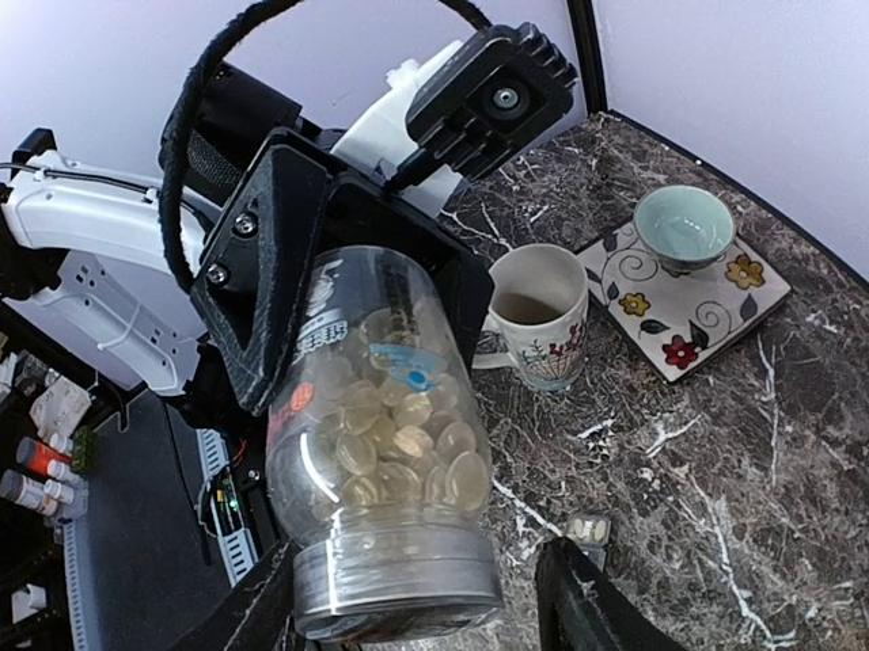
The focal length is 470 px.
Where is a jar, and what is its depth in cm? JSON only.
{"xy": [378, 457], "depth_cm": 8.0}
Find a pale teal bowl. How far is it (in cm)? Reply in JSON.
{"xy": [686, 224], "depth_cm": 47.7}
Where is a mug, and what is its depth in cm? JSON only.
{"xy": [553, 362], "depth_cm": 41.8}
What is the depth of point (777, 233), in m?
0.47
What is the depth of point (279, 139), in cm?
14.7
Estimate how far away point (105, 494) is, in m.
0.61
